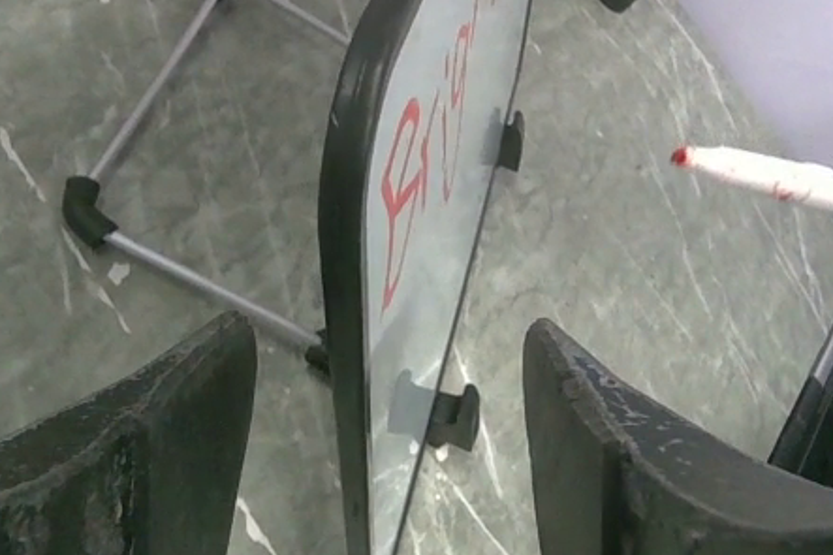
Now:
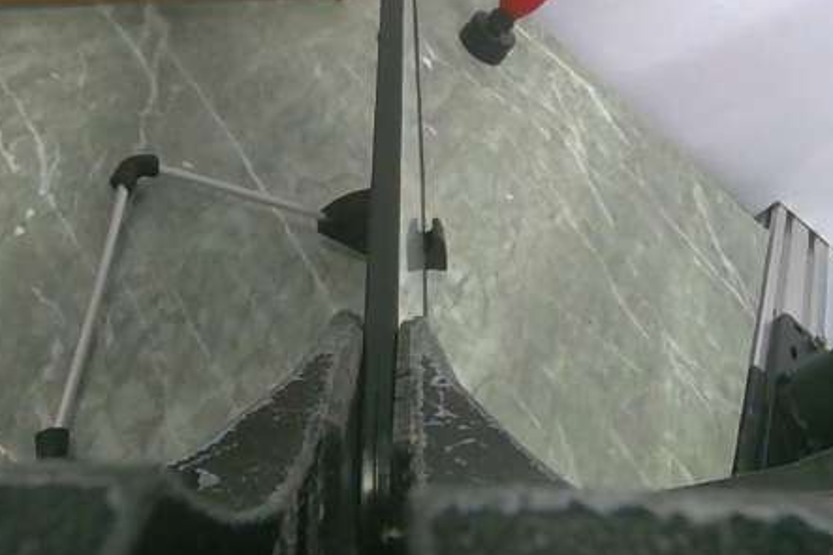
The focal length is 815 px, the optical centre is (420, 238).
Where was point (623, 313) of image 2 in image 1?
[688, 280]
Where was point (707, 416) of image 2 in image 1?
[751, 406]
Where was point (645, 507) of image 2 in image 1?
on the gripper
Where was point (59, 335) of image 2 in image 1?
[115, 103]
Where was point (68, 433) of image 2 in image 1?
[99, 190]
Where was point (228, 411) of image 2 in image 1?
[263, 226]
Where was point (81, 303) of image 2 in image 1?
[146, 82]
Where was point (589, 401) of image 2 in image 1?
[631, 348]
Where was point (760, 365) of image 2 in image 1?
[820, 379]
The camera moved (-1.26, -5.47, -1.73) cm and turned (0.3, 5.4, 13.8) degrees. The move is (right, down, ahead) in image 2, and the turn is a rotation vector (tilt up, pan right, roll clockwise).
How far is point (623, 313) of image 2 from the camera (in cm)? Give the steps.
Same point in image 1: (688, 280)
Lens distortion: small
With the camera's turn undone = (688, 280) rotated by (-0.3, -5.4, -13.8) degrees = (609, 229)
Parallax in y = 229 - 313 = -84 px
Pixels from centre = 229 - 238 = -9 px
Depth = (focal length * move down - pixels from centre * move ahead) / parallax = (815 * (-5.47) - (-9) * (-1.73)) / (-84) = (-4458.05 - 15.57) / (-84) = -4473.62 / (-84) = 53.3 cm
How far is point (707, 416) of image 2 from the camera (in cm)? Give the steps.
Same point in image 1: (751, 406)
Lens distortion: small
With the camera's turn undone = (751, 406) rotated by (-0.3, -5.4, -13.8) degrees = (695, 333)
Parallax in y = 333 - 416 = -83 px
Pixels from centre = 333 - 238 = 95 px
Depth = (focal length * move down - pixels from centre * move ahead) / parallax = (815 * (-5.47) - 95 * (-1.73)) / (-83) = (-4458.05 - (-164.35)) / (-83) = -4293.7 / (-83) = 51.7 cm
